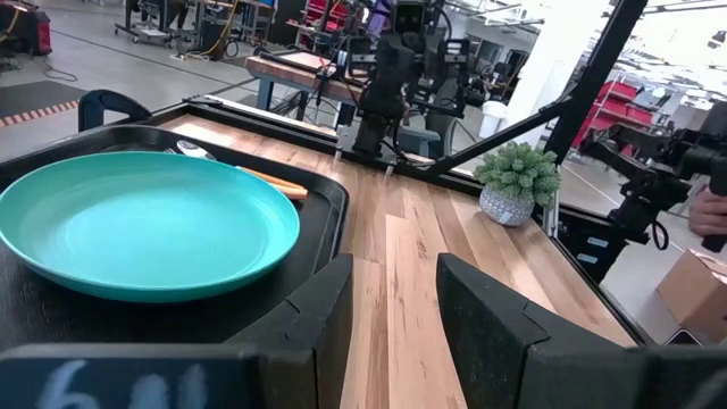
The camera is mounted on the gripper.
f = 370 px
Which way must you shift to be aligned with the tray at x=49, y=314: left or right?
left
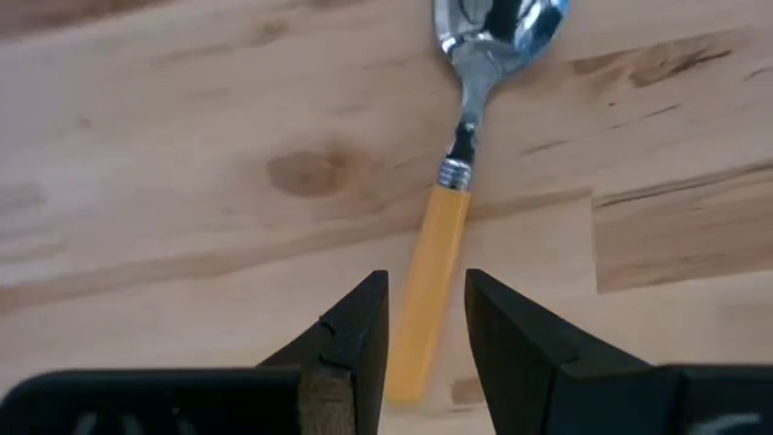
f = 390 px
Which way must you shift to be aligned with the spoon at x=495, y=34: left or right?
right
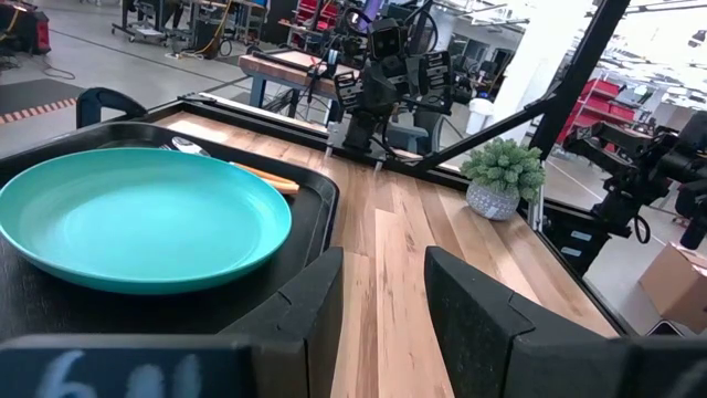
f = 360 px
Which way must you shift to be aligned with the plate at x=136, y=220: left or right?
left
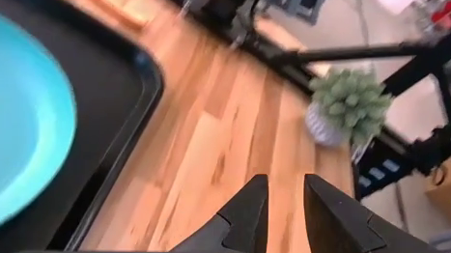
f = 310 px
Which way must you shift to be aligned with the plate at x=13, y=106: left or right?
left
